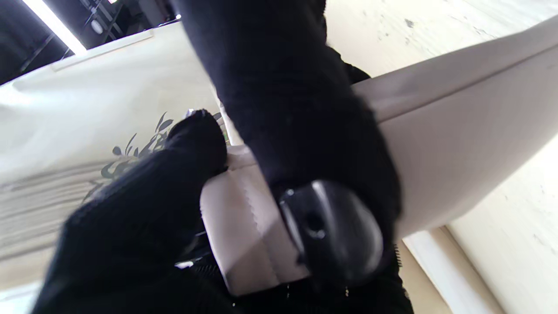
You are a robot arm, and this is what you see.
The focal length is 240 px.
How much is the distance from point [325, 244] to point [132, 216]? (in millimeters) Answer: Just about 54 mm.
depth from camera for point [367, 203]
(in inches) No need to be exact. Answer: 3 in, roughly.
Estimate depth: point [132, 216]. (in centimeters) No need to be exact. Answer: 6 cm, roughly.
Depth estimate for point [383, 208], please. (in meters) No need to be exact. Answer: Maybe 0.07 m.
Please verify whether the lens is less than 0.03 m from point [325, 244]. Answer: No.
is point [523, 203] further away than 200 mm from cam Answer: Yes.
